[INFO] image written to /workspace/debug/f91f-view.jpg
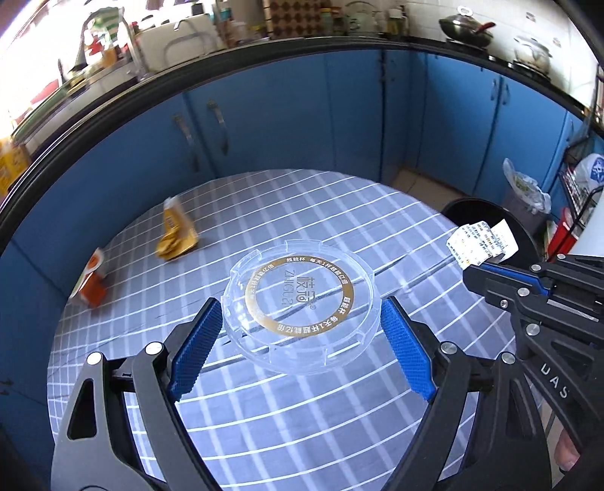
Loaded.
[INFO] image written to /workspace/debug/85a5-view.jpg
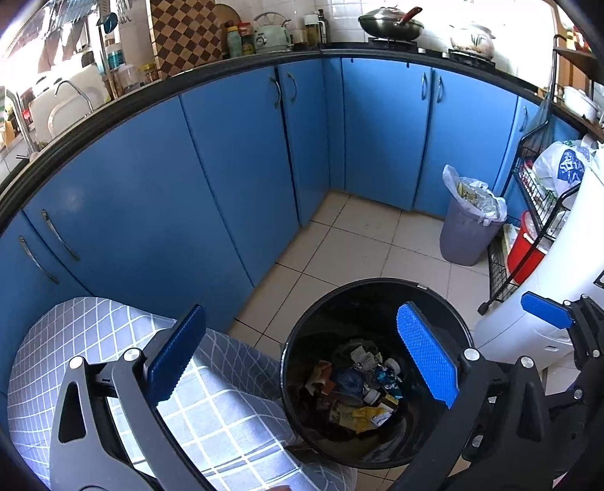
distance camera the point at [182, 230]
493 millimetres

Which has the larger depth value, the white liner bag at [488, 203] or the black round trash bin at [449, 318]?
The white liner bag

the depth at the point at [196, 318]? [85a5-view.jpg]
90 millimetres

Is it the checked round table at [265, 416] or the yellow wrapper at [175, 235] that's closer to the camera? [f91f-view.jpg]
The checked round table

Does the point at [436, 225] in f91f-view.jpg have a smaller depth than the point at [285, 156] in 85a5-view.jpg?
Yes

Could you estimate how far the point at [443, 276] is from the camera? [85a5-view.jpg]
861 millimetres

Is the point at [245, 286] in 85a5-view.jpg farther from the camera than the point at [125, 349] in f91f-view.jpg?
Yes

